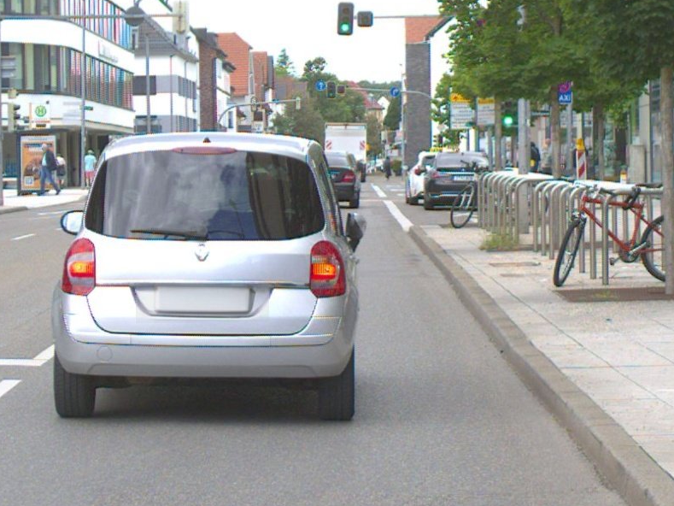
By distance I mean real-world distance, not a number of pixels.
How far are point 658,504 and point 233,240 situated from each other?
3728 mm

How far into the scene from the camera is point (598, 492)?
41.8ft

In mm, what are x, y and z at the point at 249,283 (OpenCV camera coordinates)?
(-450, 154, 15000)

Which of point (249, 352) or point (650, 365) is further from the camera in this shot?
point (650, 365)

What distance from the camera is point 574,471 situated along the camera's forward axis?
13475 millimetres

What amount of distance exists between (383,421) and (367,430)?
19.4 inches

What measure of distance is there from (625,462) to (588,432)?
5.05 feet

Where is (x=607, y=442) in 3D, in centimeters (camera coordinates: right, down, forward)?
(134, 93, 1465)

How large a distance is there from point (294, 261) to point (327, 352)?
0.50 m

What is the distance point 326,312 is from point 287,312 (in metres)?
0.21

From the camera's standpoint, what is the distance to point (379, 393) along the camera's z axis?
17482 millimetres

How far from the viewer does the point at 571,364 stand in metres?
18.2

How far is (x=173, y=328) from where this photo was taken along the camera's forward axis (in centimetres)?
1504

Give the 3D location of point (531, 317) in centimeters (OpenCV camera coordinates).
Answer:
(150, 50, 2279)

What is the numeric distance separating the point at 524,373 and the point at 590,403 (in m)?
3.24

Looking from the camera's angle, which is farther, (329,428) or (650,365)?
(650,365)

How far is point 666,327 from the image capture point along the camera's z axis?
839 inches

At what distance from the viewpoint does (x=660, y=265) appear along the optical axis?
3024cm

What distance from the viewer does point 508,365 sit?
1962 centimetres

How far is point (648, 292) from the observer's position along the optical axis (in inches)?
1013
